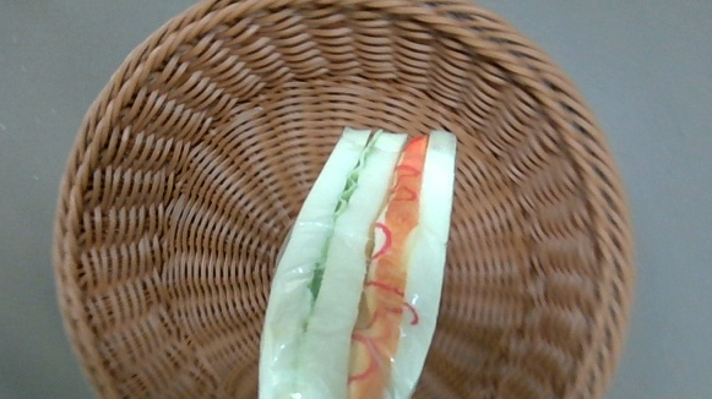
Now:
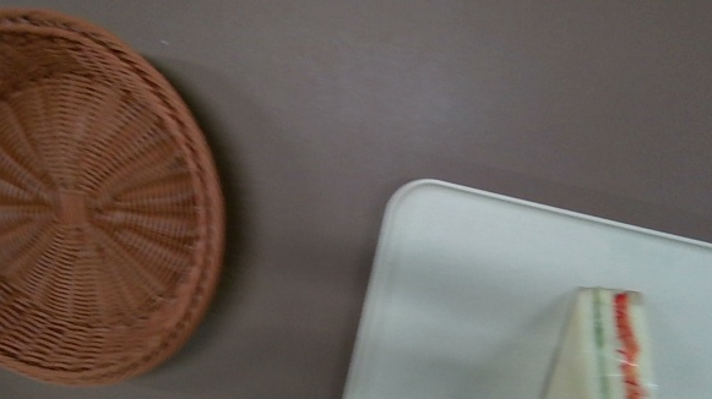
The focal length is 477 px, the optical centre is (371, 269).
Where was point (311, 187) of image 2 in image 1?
[660, 377]
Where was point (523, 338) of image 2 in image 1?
out of view
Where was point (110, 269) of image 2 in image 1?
hidden
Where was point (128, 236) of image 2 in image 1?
hidden
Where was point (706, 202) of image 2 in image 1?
out of view
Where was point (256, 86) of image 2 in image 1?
[663, 224]
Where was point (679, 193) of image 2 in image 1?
out of view
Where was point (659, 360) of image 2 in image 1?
out of view
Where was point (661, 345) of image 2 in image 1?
out of view
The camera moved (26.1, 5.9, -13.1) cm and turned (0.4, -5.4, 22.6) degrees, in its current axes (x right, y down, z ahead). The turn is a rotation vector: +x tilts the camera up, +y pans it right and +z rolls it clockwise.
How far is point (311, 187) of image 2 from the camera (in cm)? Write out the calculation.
Same point in image 1: (660, 377)
Lens distortion: small
Corrected for the turn = (660, 377) rotated by (-0.4, 5.4, -22.6) degrees = (747, 251)
Parallax in x = 747 - 311 = 436 px
Pixels from centre = 747 - 371 = 376 px
Depth = (focal length * move right - pixels from centre * move ahead) / parallax = (477 * 26.1 - 376 * (-13.1)) / 436 = (12449.7 - (-4925.6)) / 436 = 17375.3 / 436 = 39.9 cm
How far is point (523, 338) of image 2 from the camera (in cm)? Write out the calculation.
Same point in image 1: out of view, so can't triangulate
Depth ~ 40.3 cm
